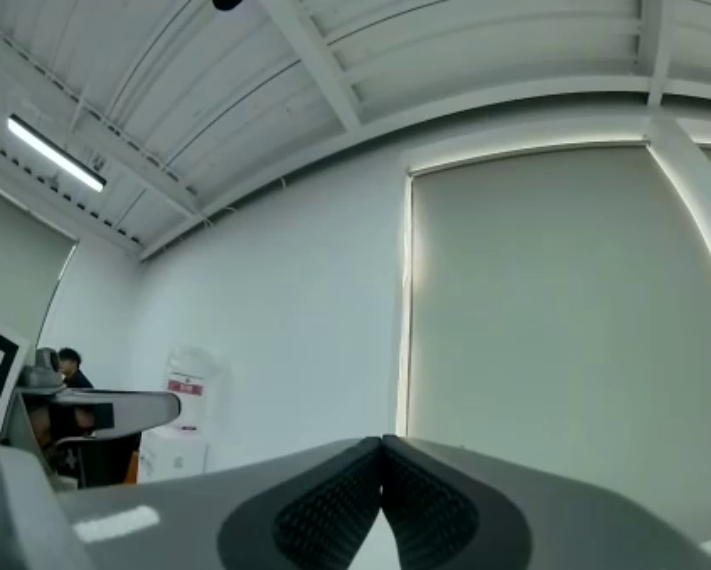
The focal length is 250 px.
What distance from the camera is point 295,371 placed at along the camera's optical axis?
1.11m

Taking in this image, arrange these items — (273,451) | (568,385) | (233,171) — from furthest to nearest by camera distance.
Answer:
(233,171) → (273,451) → (568,385)

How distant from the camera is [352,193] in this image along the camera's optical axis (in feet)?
5.01

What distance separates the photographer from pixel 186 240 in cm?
271.6

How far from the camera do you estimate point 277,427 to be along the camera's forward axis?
1.02m

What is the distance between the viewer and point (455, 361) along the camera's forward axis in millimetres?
948

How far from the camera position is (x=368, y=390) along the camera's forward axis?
90.4 centimetres

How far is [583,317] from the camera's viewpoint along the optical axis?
2.510 feet

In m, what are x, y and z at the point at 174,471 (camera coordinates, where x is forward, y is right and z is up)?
(0.956, -0.954, -0.911)

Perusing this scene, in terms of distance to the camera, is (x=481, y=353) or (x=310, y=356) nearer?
(x=481, y=353)

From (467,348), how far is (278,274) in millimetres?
1115

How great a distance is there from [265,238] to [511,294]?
157.2 centimetres

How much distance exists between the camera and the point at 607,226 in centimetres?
85.4

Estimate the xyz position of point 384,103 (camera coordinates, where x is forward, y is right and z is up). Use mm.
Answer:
(1475, 168, 1178)

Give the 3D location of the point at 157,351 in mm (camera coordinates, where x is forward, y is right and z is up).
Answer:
(1952, -1795, -552)

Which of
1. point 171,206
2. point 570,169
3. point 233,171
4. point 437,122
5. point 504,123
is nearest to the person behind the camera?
point 570,169

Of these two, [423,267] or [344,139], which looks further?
[344,139]

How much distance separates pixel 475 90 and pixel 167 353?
2.83 m

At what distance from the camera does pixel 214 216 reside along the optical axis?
244.9 centimetres

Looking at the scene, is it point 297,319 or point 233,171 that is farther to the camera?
point 233,171

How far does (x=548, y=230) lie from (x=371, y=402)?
3.643ft

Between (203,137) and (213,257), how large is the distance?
0.99m

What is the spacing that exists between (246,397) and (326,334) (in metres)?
0.56
